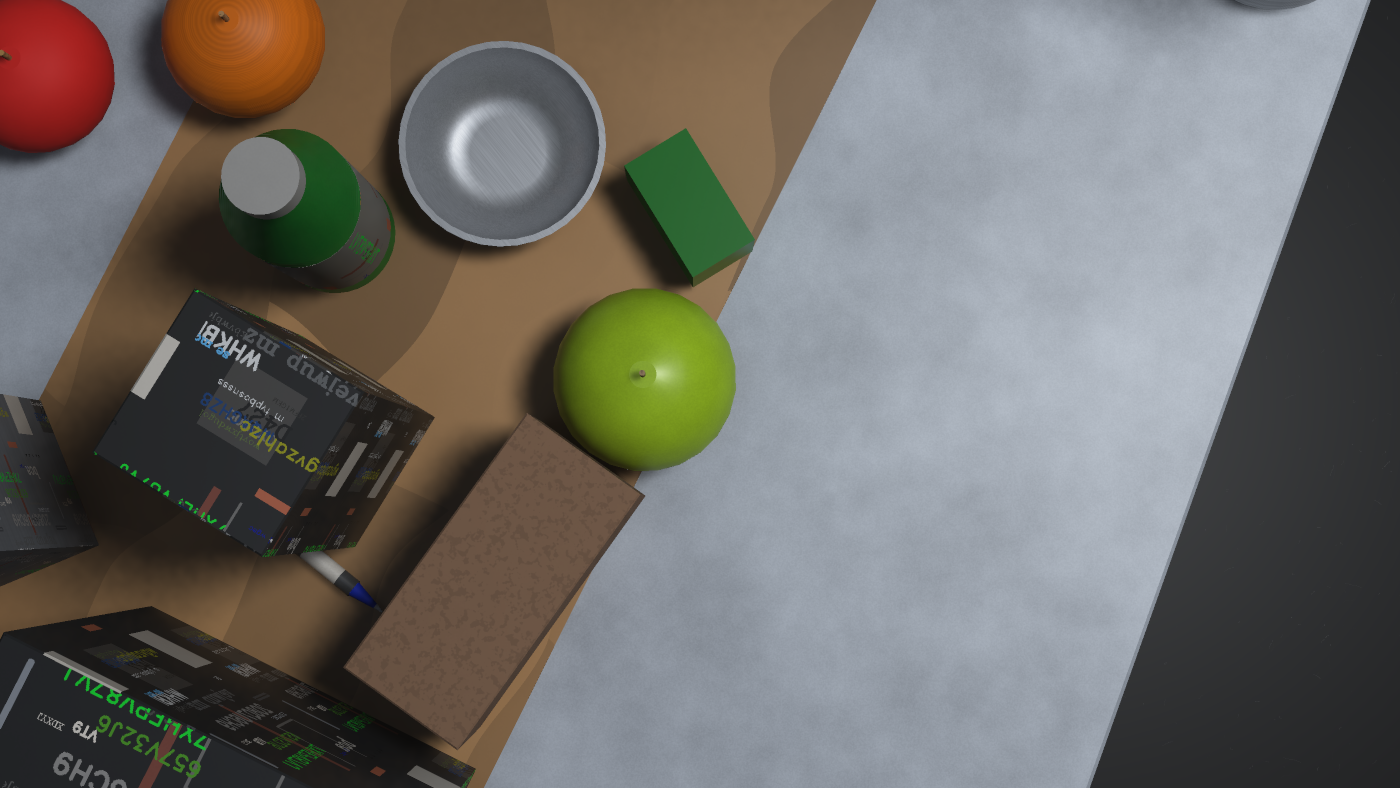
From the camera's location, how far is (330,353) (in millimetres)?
940

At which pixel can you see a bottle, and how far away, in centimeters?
(305, 210), 80.5 centimeters

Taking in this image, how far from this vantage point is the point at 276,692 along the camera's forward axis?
877mm

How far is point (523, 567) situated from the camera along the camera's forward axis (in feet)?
2.78

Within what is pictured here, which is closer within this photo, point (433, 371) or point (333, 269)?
point (333, 269)

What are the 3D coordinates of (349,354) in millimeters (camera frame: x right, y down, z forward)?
(-162, -18, 943)

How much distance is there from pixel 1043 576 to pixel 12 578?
469 millimetres

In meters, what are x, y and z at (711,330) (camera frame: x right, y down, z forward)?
(0.005, -0.028, 0.888)

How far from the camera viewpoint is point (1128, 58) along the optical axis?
952mm

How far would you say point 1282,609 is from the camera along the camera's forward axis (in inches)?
65.53

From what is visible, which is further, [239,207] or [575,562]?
[575,562]

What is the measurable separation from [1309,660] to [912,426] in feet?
2.78

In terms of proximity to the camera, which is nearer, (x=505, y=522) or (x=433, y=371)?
(x=505, y=522)

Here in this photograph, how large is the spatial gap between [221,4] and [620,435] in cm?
25.5

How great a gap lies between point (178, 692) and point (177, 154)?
11.20 inches

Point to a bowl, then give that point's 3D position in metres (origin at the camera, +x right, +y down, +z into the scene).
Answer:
(502, 143), at (-0.091, -0.116, 0.945)

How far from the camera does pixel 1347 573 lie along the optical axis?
1666 millimetres

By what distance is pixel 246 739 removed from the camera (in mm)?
757

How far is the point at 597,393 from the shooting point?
0.87 m
